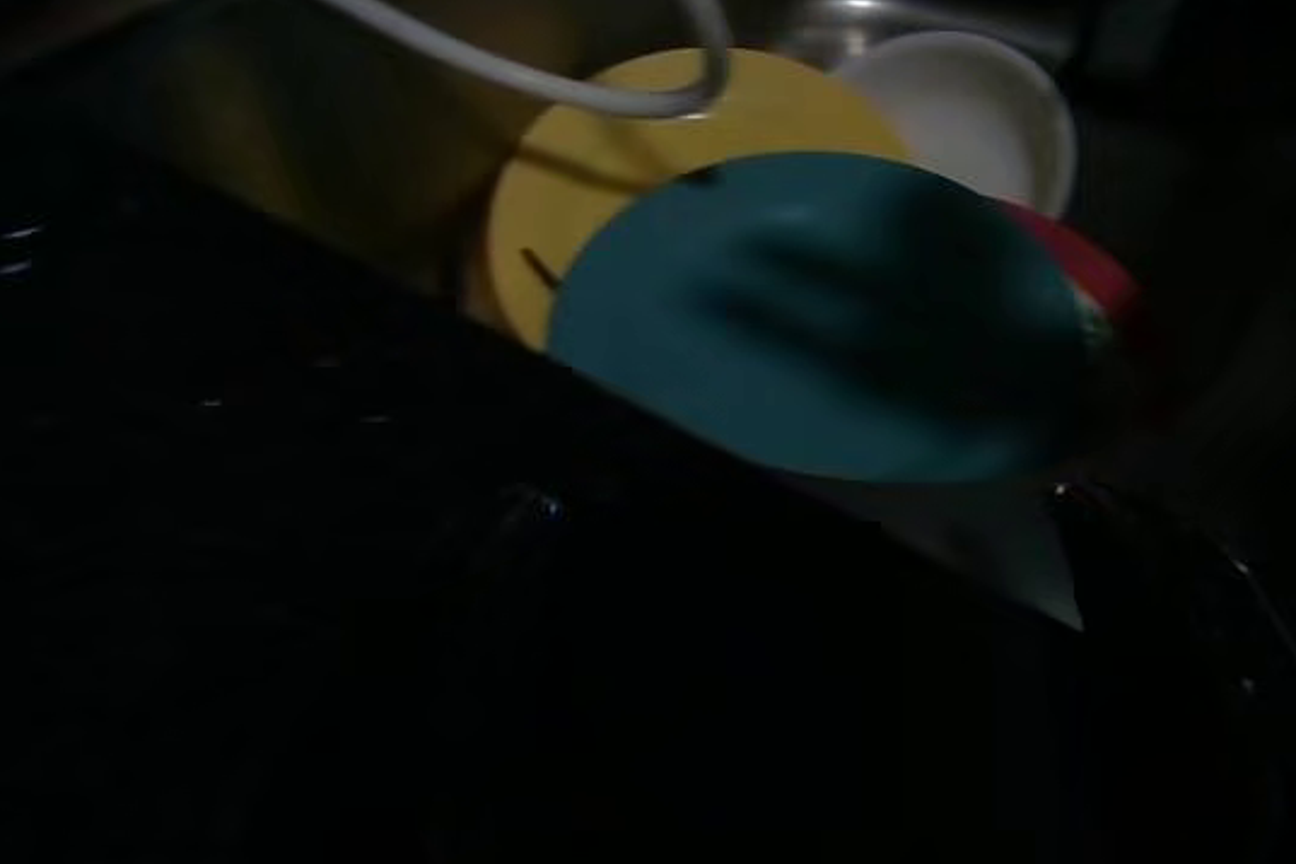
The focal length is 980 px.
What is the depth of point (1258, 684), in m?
0.067
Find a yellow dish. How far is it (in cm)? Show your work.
Pixel: (578, 170)
Edges: (488, 259), (835, 79)
Span in the image = √((835 - 488)² + (259 - 79)²) = 391 px
Actual span ≈ 19.4 cm
Distance = focal length × actual span / span in the image = 980 × 19.4 / 391 = 48.6 cm
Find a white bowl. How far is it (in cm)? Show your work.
Pixel: (981, 117)
Edges: (857, 57), (1074, 157)
Span in the image = √((1074 - 857)² + (157 - 57)²) = 239 px
Actual span ≈ 12.1 cm
Distance = focal length × actual span / span in the image = 980 × 12.1 / 239 = 49.6 cm
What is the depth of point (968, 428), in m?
0.351
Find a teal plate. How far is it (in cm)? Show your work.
Pixel: (841, 317)
Edges: (576, 263), (1087, 365)
Span in the image = √((1087 - 576)² + (365 - 263)²) = 521 px
Actual span ≈ 20.7 cm
Distance = focal length × actual span / span in the image = 980 × 20.7 / 521 = 38.9 cm
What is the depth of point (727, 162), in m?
0.442
